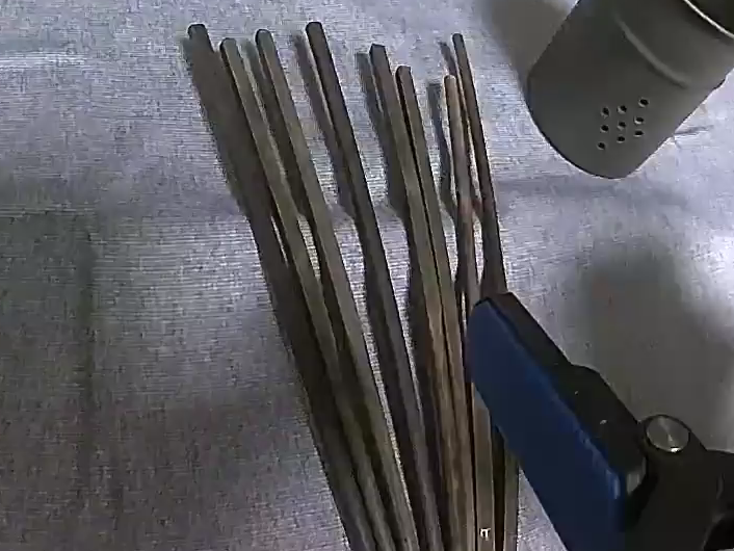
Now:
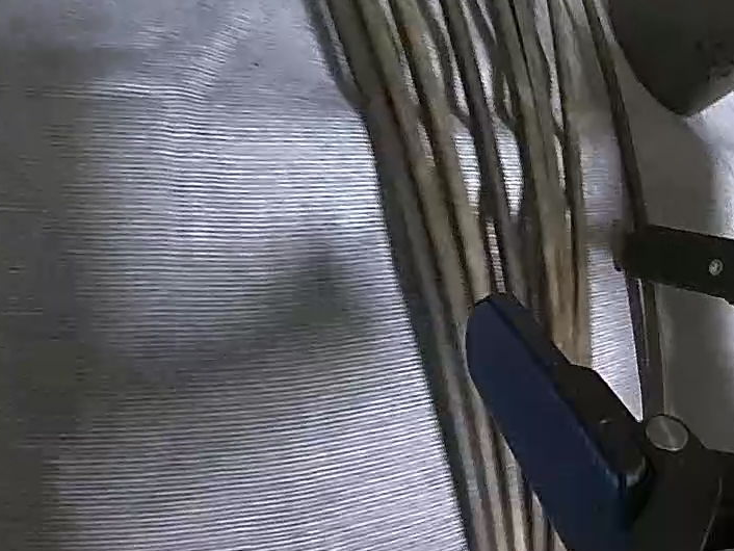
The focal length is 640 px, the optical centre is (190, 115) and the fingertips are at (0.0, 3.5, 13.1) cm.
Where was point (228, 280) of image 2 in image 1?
[136, 356]
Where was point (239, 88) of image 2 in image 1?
[145, 204]
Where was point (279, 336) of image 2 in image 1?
[177, 399]
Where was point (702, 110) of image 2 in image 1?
[634, 170]
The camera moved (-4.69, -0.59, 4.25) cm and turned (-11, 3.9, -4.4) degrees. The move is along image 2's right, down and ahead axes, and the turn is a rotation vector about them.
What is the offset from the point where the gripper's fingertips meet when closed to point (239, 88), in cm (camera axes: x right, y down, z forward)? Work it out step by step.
In image 1: (145, 204)
Lens distortion: small
With the camera's turn undone = (145, 204) rotated by (11, -3.9, 4.4) degrees = (99, 75)
Shift in x = 99 - 239 = -140 px
Pixels from centre = 99 - 190 = -91 px
Depth = (focal length * move right - pixels from centre * move ahead) / shift = (640 * (-4.69) - (-91) * 4.25) / (-140) = (-3001.6 - (-386.75)) / (-140) = -2614.85 / (-140) = 18.7 cm
Right of the camera = (x - centre x) * depth / focal length = (239 - 190) * 18.7 / 640 = 1.4 cm
Down from the camera = (y - centre y) * depth / focal length = (88 - 115) * 18.7 / 640 = -0.8 cm
From the fingertips = (right, down, depth) - fingertips = (1.4, -0.8, 18.7) - (0.0, 3.5, 13.1) = (1.4, -4.3, 5.6) cm
Between the fingers? no
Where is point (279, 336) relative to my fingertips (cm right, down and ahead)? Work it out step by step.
In image 1: (177, 399)
Lens distortion: large, but it has little effect on this depth
With the camera's turn undone = (177, 399) rotated by (11, -3.9, 4.4) degrees = (119, 260)
Shift in x = 119 - 279 = -160 px
Pixels from centre = 119 - 190 = -71 px
Depth = (focal length * move right - pixels from centre * move ahead) / shift = (640 * (-4.69) - (-71) * 4.25) / (-160) = (-3001.6 - (-301.75)) / (-160) = -2699.85 / (-160) = 16.9 cm
Right of the camera ≈ 2.5 cm
Down from the camera ≈ 6.1 cm
From the fingertips = (right, down, depth) - fingertips = (2.5, 6.1, 16.9) - (0.0, 3.5, 13.1) = (2.5, 2.6, 3.8) cm
Between the fingers? no
